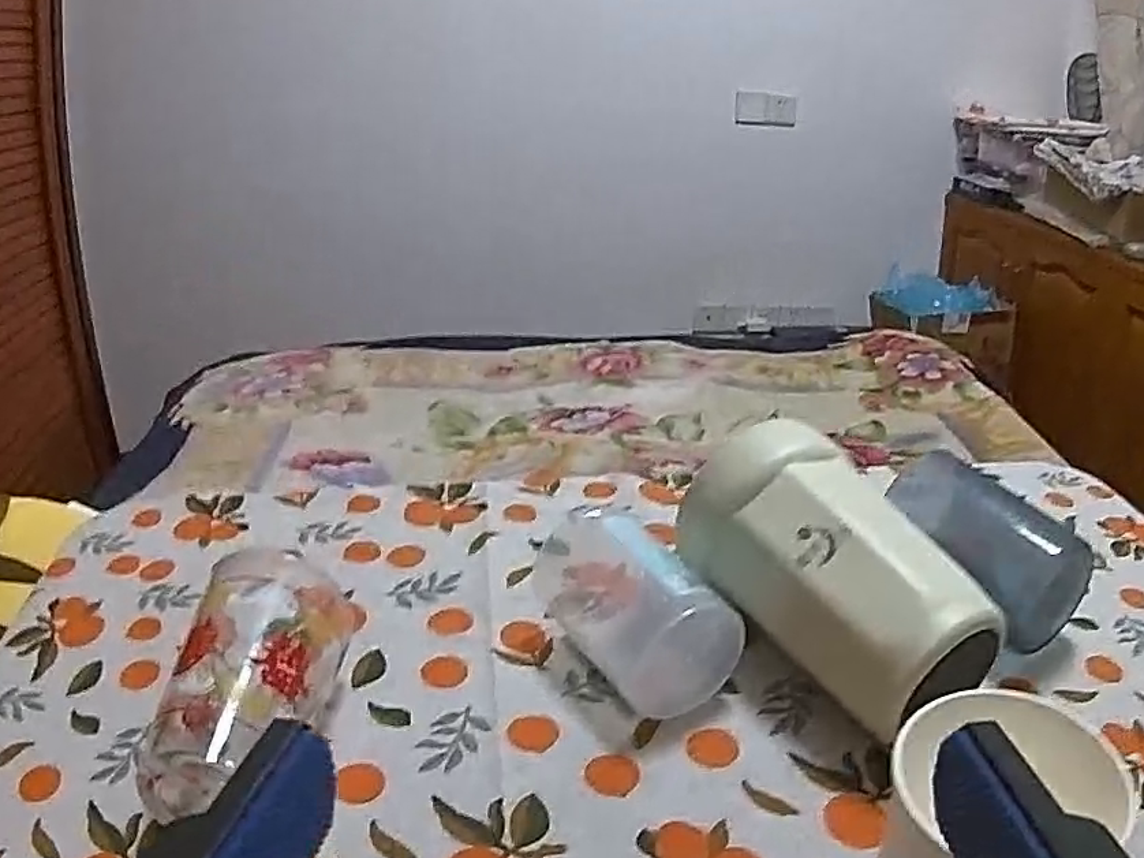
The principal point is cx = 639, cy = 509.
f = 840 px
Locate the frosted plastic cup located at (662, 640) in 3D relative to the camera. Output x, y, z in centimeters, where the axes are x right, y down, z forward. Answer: [0.9, 5.1, 31.1]
